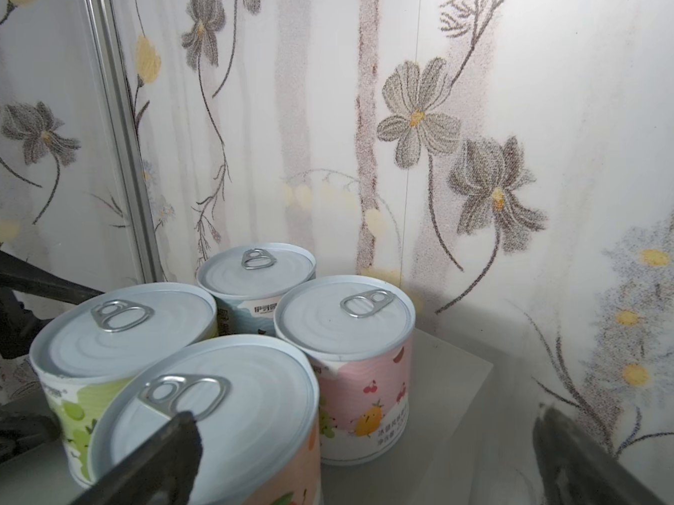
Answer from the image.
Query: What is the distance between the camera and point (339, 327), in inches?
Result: about 6.8 in
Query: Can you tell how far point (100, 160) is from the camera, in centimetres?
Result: about 68.4 cm
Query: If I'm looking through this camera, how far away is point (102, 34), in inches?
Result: about 24.4 in
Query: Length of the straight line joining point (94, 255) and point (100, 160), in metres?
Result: about 0.177 m
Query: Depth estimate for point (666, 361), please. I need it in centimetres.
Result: about 25.6 cm
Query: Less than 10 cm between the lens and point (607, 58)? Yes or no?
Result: no
